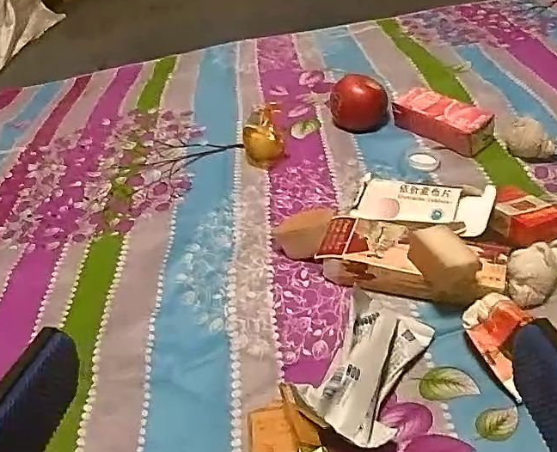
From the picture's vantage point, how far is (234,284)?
0.494m

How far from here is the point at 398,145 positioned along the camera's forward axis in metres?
0.649

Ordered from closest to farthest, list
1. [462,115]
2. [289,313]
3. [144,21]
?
1. [289,313]
2. [462,115]
3. [144,21]

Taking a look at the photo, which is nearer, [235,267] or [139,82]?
[235,267]

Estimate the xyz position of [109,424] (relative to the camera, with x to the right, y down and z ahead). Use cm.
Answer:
(-13.9, 16.4, 39.8)

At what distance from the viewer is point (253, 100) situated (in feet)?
2.699

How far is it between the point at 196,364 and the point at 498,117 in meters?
0.498

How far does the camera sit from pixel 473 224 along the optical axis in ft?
1.466

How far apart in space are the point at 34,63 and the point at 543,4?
4.186 feet

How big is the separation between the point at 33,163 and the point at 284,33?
587 millimetres

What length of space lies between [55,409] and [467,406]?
0.325 meters

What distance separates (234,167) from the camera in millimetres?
675

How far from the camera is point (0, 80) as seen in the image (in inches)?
48.87

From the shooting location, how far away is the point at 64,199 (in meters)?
0.689

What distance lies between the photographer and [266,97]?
2.691ft

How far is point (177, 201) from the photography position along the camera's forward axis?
2.093 feet

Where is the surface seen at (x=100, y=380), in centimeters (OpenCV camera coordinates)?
(-15.8, 13.8, 43.6)

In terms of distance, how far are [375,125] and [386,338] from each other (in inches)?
14.80

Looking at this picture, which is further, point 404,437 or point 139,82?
point 139,82

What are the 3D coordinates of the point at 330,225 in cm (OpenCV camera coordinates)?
(4.8, 0.0, 48.7)

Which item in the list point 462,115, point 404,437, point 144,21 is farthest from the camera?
point 144,21

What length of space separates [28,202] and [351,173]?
1.497 feet

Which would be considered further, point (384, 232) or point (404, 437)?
point (384, 232)
